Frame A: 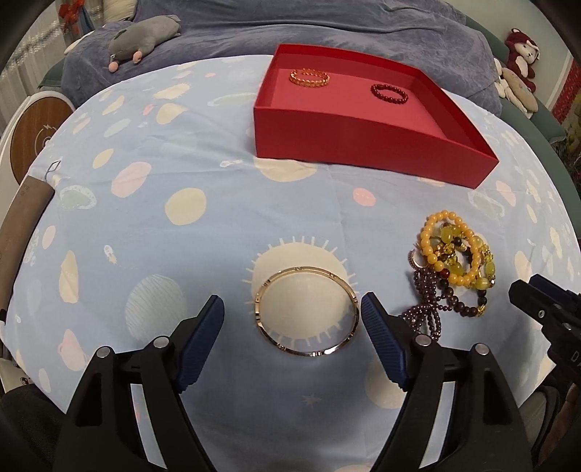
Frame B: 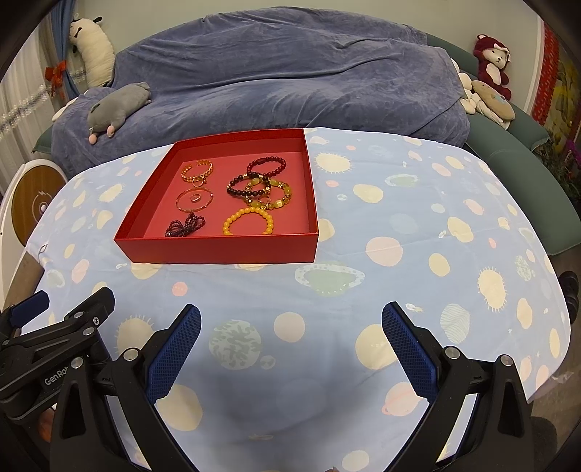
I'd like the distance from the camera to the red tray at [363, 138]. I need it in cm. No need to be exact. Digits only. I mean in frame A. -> 15
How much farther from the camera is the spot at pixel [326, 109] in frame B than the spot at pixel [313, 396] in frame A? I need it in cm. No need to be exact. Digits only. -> 67
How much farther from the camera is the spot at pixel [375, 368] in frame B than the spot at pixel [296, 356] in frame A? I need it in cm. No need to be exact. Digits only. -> 6
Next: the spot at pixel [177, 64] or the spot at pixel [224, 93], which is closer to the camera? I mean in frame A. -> spot at pixel [224, 93]
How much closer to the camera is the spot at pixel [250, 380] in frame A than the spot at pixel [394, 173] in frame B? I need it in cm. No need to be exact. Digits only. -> 25
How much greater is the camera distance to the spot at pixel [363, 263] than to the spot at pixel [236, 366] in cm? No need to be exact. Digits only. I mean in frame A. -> 3
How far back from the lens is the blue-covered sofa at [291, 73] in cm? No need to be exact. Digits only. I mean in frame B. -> 93
